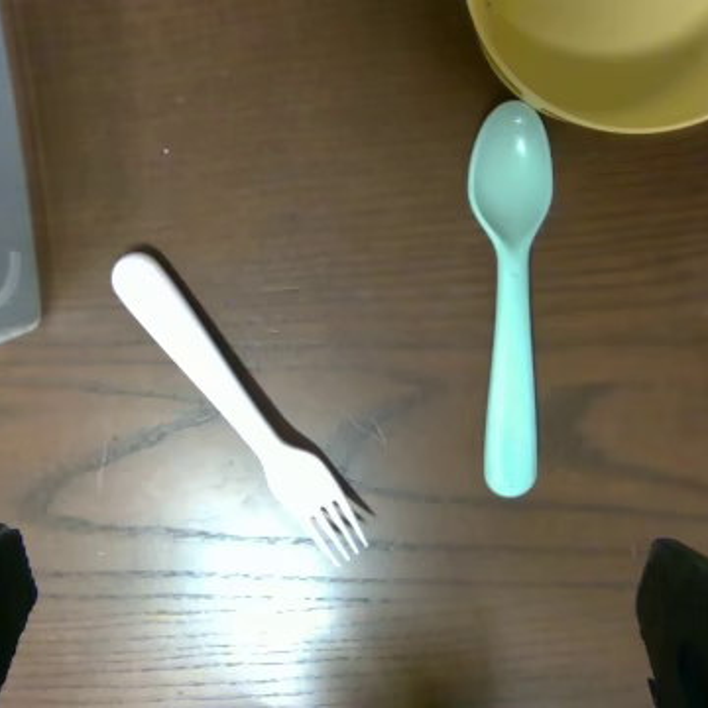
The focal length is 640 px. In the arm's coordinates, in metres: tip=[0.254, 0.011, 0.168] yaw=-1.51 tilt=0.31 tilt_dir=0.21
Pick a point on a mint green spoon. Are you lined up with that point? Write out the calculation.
Mint green spoon: pixel (512, 164)
Going straight down, the gripper lands at: (347, 382)
Offset right in the picture: about 0.064 m
Offset up in the picture: about 0.089 m
Picture right, in the arm's axes = (cos(yaw), sin(yaw)) = (cos(-1.51), sin(-1.51)) = (0.061, -0.998)
Picture up, in the arm's axes = (-sin(yaw), cos(yaw)) = (0.998, 0.061)
Move = offset right * picture right + offset up * picture up = 0.064 * (0.061, -0.998) + 0.089 * (0.998, 0.061) = (0.093, -0.058) m
Goal = tip + move = (0.254, 0.011) + (0.093, -0.058) = (0.347, -0.047) m
Distance to move = sqrt(0.093^2 + (-0.058)^2) = 0.110 m
Lined up (within 0.02 m)? 0.110 >= 0.02, so no
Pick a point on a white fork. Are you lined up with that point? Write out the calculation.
White fork: pixel (305, 490)
Going straight down, the gripper lands at: (347, 382)
Offset right in the picture: about -0.018 m
Offset up in the picture: about -0.048 m
Picture right, in the arm's axes = (cos(yaw), sin(yaw)) = (cos(-1.51), sin(-1.51)) = (0.061, -0.998)
Picture up, in the arm's axes = (-sin(yaw), cos(yaw)) = (0.998, 0.061)
Move = offset right * picture right + offset up * picture up = -0.018 * (0.061, -0.998) + (-0.048) * (0.998, 0.061) = (-0.049, 0.015) m
Goal = tip + move = (0.254, 0.011) + (-0.049, 0.015) = (0.205, 0.026) m
Distance to move = sqrt((-0.049)^2 + 0.015^2) = 0.051 m
Lined up (within 0.02 m)? 0.051 >= 0.02, so no
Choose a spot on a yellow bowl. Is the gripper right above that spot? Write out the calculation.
Yellow bowl: pixel (626, 65)
Going straight down, the gripper lands at: (347, 382)
Offset right in the picture: about 0.108 m
Offset up in the picture: about 0.128 m
Picture right, in the arm's axes = (cos(yaw), sin(yaw)) = (cos(-1.51), sin(-1.51)) = (0.061, -0.998)
Picture up, in the arm's axes = (-sin(yaw), cos(yaw)) = (0.998, 0.061)
Move = offset right * picture right + offset up * picture up = 0.108 * (0.061, -0.998) + 0.128 * (0.998, 0.061) = (0.134, -0.100) m
Goal = tip + move = (0.254, 0.011) + (0.134, -0.100) = (0.388, -0.089) m
Distance to move = sqrt(0.134^2 + (-0.100)^2) = 0.167 m
Lined up (within 0.02 m)? 0.167 >= 0.02, so no
